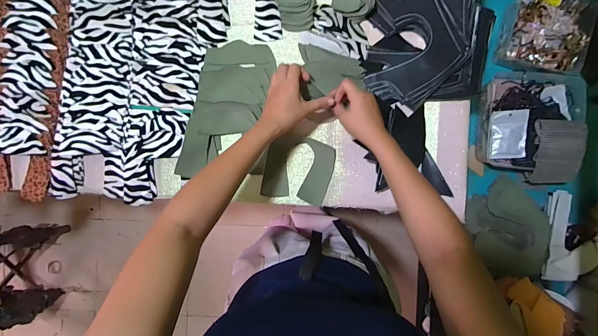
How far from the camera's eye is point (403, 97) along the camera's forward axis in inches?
21.66

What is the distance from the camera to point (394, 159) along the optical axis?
447 millimetres

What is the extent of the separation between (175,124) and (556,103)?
2.583 feet

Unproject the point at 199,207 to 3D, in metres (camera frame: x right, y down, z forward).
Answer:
(-0.121, 0.049, 0.373)

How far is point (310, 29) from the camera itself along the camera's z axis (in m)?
0.57

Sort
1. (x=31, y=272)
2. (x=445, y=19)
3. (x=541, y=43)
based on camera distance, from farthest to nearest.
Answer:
(x=31, y=272)
(x=541, y=43)
(x=445, y=19)

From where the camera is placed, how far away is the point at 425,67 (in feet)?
1.78

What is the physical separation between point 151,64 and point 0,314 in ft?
3.87

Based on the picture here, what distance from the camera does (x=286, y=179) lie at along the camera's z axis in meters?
0.58

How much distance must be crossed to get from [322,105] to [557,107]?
1.754 feet

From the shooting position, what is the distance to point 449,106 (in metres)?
0.56

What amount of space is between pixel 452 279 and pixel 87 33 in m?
0.72

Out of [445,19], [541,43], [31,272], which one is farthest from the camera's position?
[31,272]

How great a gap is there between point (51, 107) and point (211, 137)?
31.8 centimetres

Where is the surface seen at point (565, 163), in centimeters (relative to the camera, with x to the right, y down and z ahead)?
(54.0, -1.0, 61.9)

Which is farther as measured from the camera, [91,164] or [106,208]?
[106,208]

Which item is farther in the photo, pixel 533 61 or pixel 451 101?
pixel 533 61

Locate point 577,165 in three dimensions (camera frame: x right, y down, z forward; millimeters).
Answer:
(566, -4, 624)

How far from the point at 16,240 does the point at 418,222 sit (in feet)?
5.08

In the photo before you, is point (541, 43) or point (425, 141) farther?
point (541, 43)

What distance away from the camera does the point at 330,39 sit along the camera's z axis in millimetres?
571

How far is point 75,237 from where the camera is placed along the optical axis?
1.38 metres

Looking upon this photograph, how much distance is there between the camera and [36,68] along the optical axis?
1.929ft
